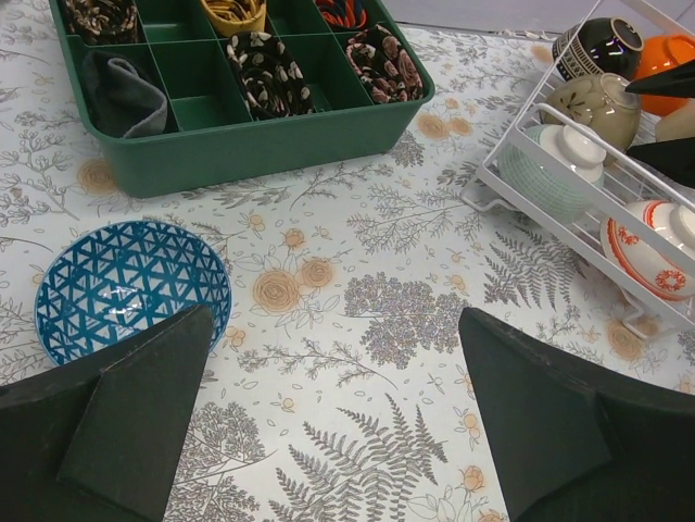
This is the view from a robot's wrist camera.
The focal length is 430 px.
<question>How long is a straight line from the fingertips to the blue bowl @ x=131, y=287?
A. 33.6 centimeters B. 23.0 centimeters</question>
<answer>B</answer>
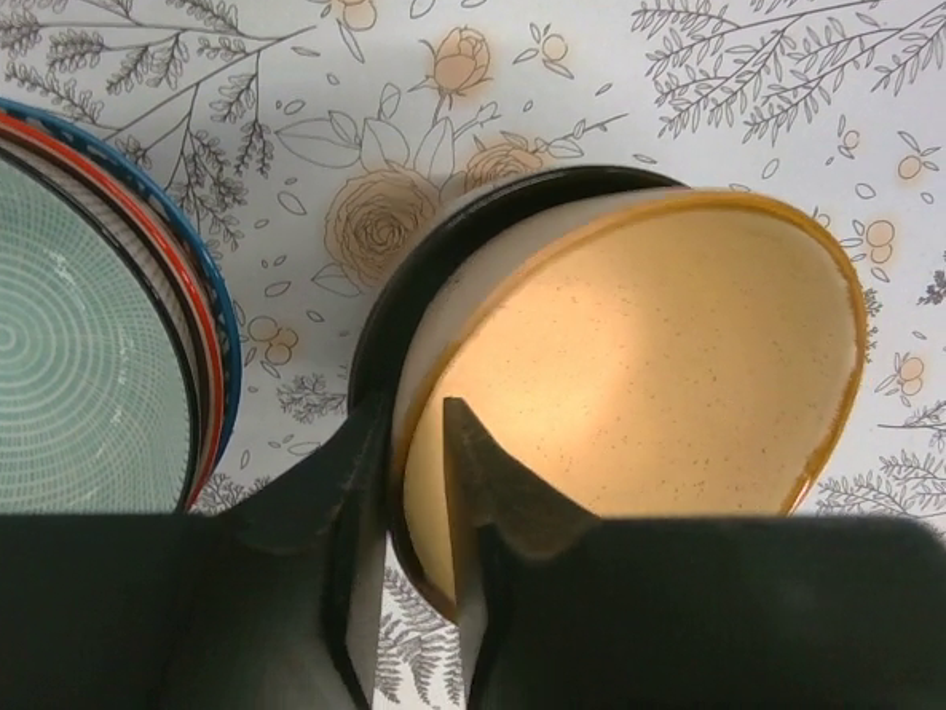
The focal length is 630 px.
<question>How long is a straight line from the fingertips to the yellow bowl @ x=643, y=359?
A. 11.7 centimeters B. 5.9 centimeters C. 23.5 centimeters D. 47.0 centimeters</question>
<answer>B</answer>
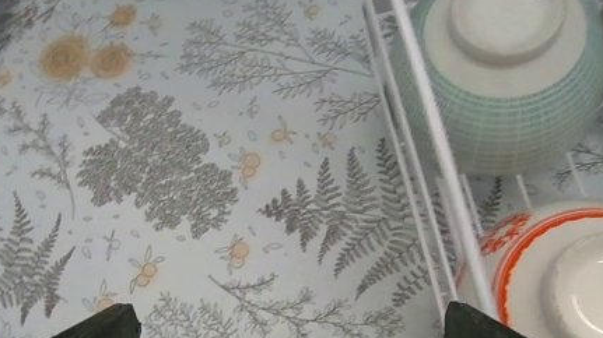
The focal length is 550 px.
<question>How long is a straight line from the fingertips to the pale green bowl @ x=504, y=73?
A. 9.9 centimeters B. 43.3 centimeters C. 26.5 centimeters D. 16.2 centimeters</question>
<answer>D</answer>
